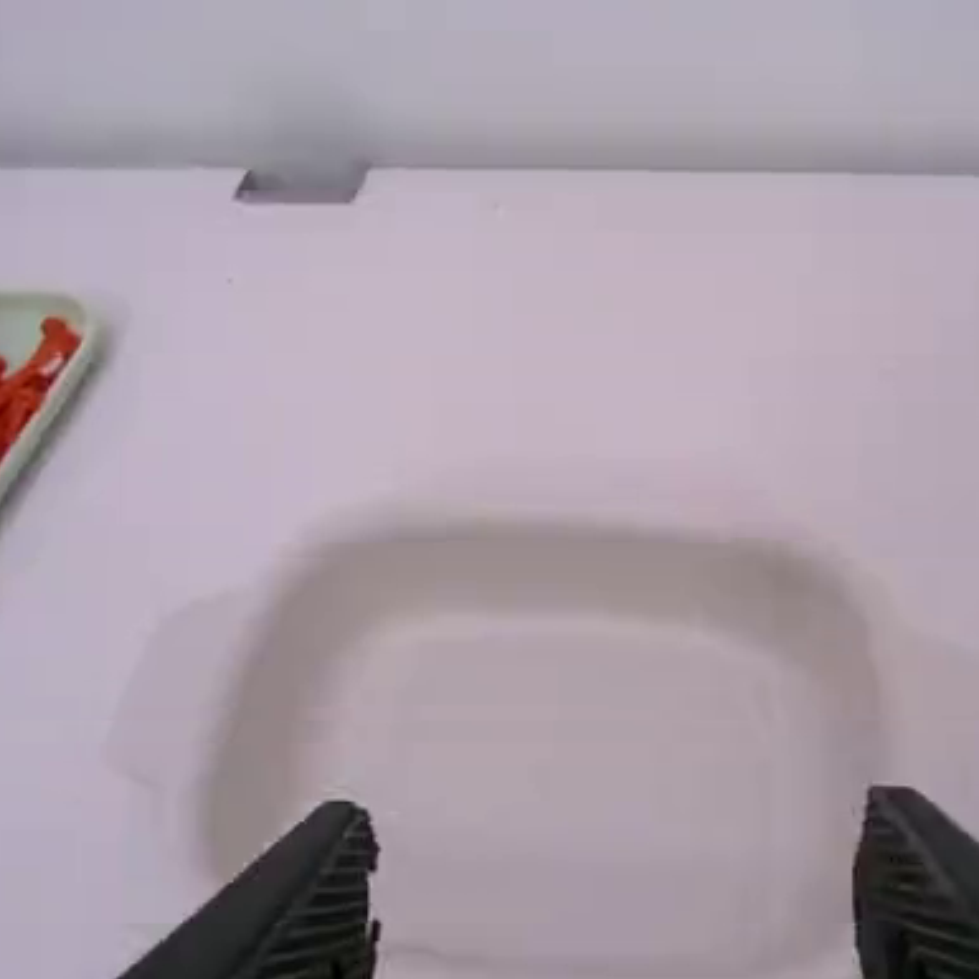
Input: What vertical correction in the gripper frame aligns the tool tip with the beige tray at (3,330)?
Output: down: 5.5 centimeters
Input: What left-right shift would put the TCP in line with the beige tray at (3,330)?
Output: left: 27.2 centimeters
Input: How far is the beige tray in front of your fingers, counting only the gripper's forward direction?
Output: 35.2 centimeters
